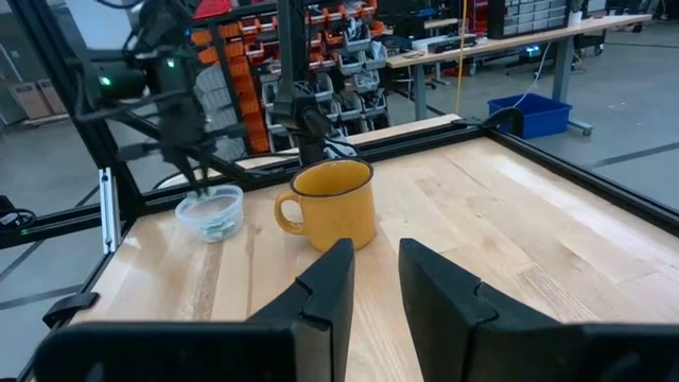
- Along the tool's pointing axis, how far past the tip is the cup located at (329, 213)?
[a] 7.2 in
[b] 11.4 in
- [b]
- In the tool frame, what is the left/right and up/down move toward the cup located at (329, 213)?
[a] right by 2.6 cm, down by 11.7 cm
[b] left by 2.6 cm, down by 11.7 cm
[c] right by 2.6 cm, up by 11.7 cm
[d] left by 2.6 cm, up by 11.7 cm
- [b]
